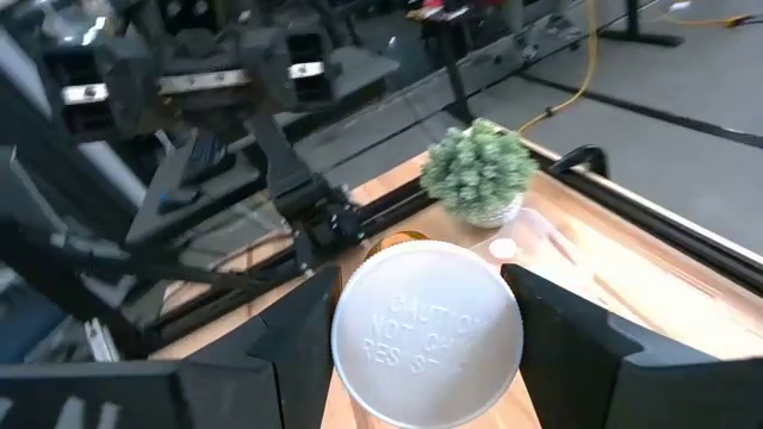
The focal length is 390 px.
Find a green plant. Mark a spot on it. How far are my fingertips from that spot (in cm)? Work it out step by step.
Where the fingertips would meet: at (427, 279), depth ≈ 10.9 cm
Green plant: at (478, 171), depth ≈ 50.0 cm
Ahead = object depth − fingertip depth = 50.0 − 10.9 = 39.1 cm
Right of the fingertips ≈ 10.4 cm
Down from the fingertips ≈ -7.3 cm
Straight-line distance = √(ahead² + right² + down²) = √(39.1² + 10.4² + (-7.3)²) = 41.1 cm
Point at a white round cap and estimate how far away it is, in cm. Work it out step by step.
Position in the image: (427, 327)
Opposite edges: (332, 334), (522, 334)
Apparent span = 522 − 332 = 190 px
True span ≈ 4.3 cm
Depth = focal length × true span / apparent span = 390 × 4.3 / 190 = 8.8 cm
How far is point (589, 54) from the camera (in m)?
2.87
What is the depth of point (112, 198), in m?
2.71
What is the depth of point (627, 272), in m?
0.43
